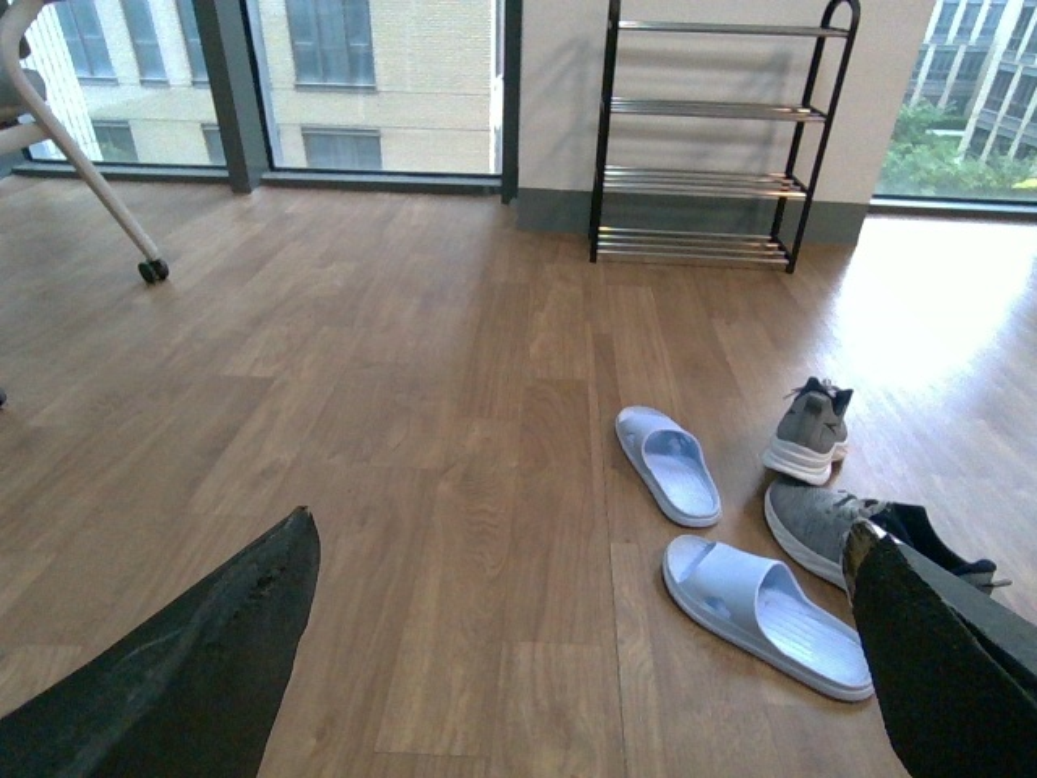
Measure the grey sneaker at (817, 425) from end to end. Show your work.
Real span ≈ 14.3 cm
Opposite edges: (793, 476), (837, 387)
Span in the image = √((837 − 793)² + (476 − 387)²) = 99 px
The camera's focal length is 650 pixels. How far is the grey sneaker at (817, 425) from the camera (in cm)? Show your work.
Depth = focal length × real span / span in the image = 650 × 14.3 / 99 = 93.9 cm
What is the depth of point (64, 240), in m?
1.762
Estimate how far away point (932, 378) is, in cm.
113.7
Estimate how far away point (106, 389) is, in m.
1.089
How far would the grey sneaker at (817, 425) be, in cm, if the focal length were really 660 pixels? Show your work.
Depth = focal length × real span / span in the image = 660 × 14.3 / 99 = 95.3 cm
